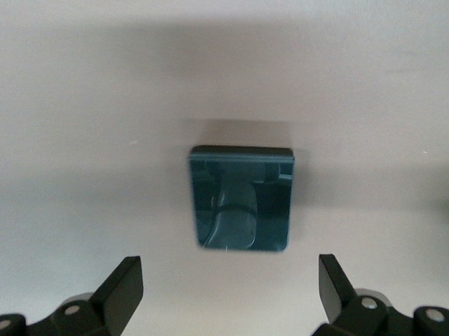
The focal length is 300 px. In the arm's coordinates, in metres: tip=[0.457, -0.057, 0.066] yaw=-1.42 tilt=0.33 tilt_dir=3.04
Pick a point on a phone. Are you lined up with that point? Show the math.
Phone: at (241, 196)
Where the gripper would land: (241, 197)
Error right in the image ≈ 0.000 m
Error up in the image ≈ 0.000 m
Image right, in the arm's axes = (cos(yaw), sin(yaw)) = (cos(-1.42), sin(-1.42)) = (0.150, -0.989)
Image up, in the arm's axes = (-sin(yaw), cos(yaw)) = (0.989, 0.150)
Move = error right × image right + error up × image up = 0.000 × (0.150, -0.989) + 0.000 × (0.989, 0.150) = (0.000, 0.000) m
New position = tip + move = (0.457, -0.057) + (0.000, 0.000) = (0.457, -0.057) m
Distance to move = √(0.000² + 0.000²) = 0.000 m
Lined up (within 0.02 m)? 0.000 < 0.02, so yes
